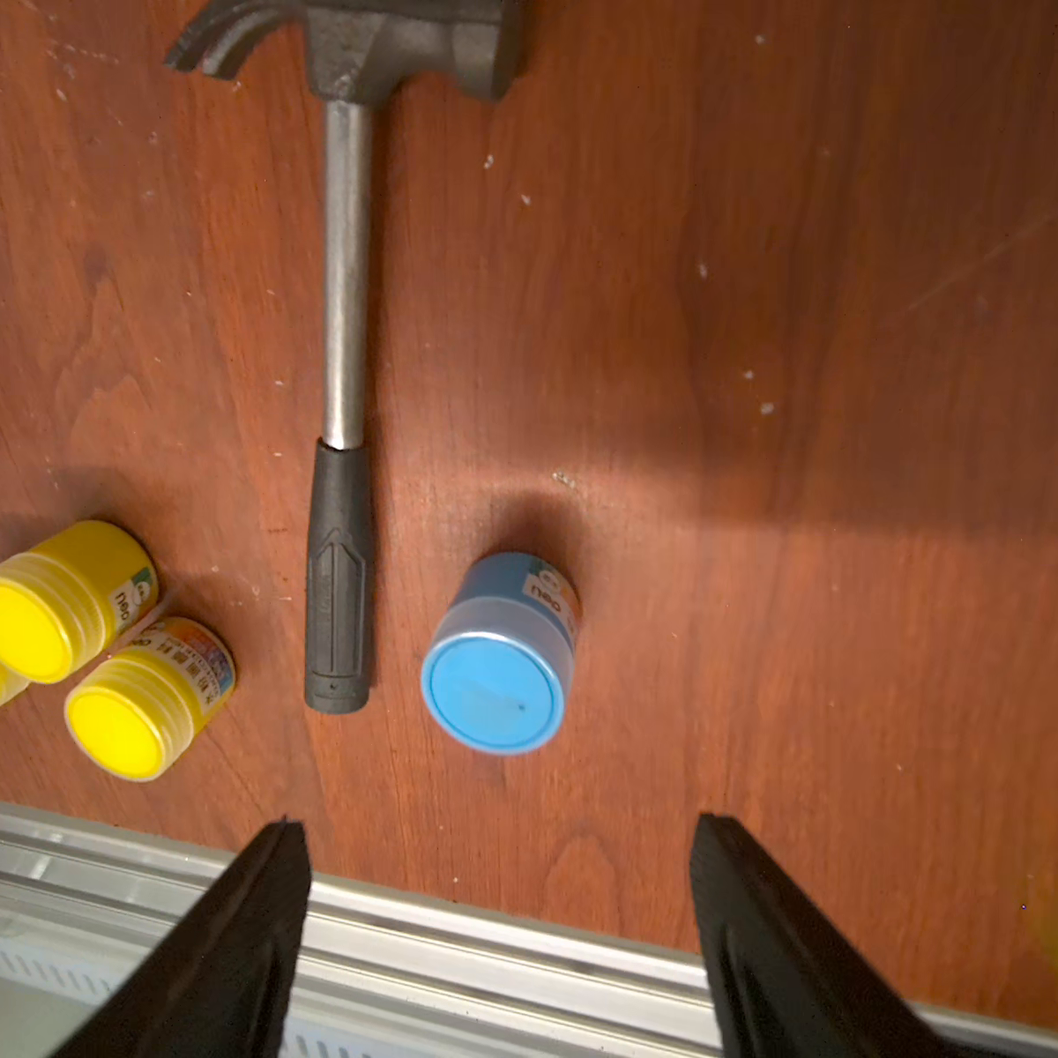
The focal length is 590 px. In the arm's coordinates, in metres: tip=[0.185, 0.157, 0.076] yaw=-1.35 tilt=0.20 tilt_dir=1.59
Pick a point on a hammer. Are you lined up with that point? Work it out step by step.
Hammer: pixel (376, 41)
Spot straight below the gripper: (540, 700)
Gap right in the picture ~ -0.033 m
Gap up in the picture ~ 0.113 m
Picture right, in the arm's axes = (cos(yaw), sin(yaw)) = (cos(-1.35), sin(-1.35)) = (0.219, -0.976)
Picture up, in the arm's axes = (-sin(yaw), cos(yaw)) = (0.976, 0.219)
Move = gap right * picture right + gap up * picture up = -0.033 * (0.219, -0.976) + 0.113 * (0.976, 0.219) = (0.103, 0.057) m
New position = tip + move = (0.185, 0.157) + (0.103, 0.057) = (0.288, 0.214) m
Distance to move = sqrt(0.103**2 + 0.057**2) = 0.118 m
Lined up (within 0.02 m)? 0.118 >= 0.02, so no
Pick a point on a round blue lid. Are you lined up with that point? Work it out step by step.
Round blue lid: pixel (488, 685)
Spot straight below the gripper: (540, 700)
Gap right in the picture ~ -0.012 m
Gap up in the picture ~ 0.002 m
Picture right, in the arm's axes = (cos(yaw), sin(yaw)) = (cos(-1.35), sin(-1.35)) = (0.219, -0.976)
Picture up, in the arm's axes = (-sin(yaw), cos(yaw)) = (0.976, 0.219)
Move = gap right * picture right + gap up * picture up = -0.012 * (0.219, -0.976) + 0.002 * (0.976, 0.219) = (-0.001, 0.012) m
New position = tip + move = (0.185, 0.157) + (-0.001, 0.012) = (0.184, 0.169) m
Distance to move = sqrt((-0.001)**2 + 0.012**2) = 0.012 m
Lined up (within 0.02 m)? 0.012 < 0.02, so yes
